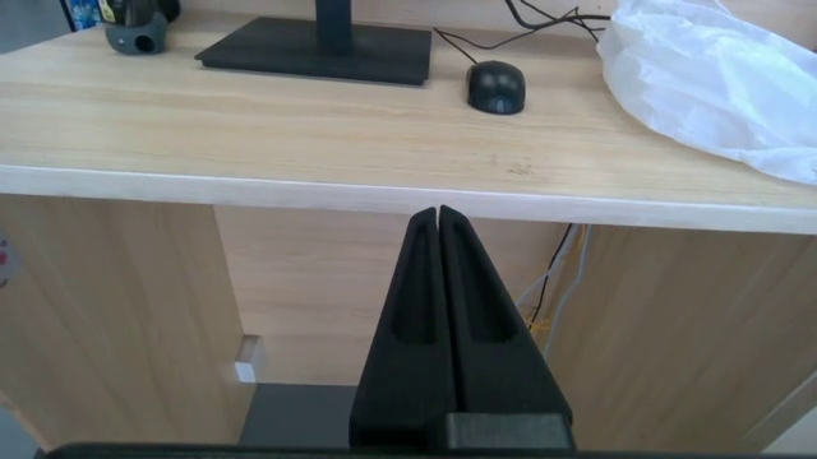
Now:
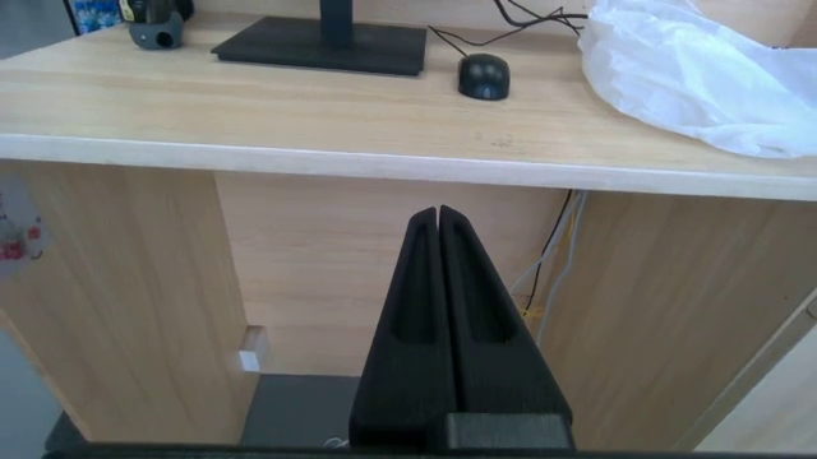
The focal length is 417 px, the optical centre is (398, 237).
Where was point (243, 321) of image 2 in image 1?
[238, 331]
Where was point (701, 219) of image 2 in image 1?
[728, 240]
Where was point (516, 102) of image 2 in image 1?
[532, 117]
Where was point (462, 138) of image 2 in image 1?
[474, 163]
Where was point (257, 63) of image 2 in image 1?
[245, 70]
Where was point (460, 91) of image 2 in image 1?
[469, 103]
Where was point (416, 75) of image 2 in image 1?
[421, 85]
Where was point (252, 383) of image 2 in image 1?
[248, 393]
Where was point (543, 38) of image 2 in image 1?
[557, 41]
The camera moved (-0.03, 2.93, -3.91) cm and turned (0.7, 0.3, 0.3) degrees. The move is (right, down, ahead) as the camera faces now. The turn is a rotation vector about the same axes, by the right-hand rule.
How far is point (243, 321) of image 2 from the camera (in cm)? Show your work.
In image 1: (238, 331)
Lens distortion: small
Corrected for the turn = (238, 331) rotated by (-0.7, -0.3, -0.3) degrees = (236, 337)
Shift in y = 337 - 321 = 16 px
Pixels from centre = 337 - 237 = 100 px
Depth = (focal length × move down - pixels from centre × move ahead) / shift = (417 × 2.93 - 100 × (-3.91)) / 16 = (1221.81 - (-391)) / 16 = 1612.81 / 16 = 100.8 cm
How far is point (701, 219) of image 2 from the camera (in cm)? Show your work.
In image 1: (728, 240)
Lens distortion: too large to triangulate
Estimated depth ≈ 51.9 cm
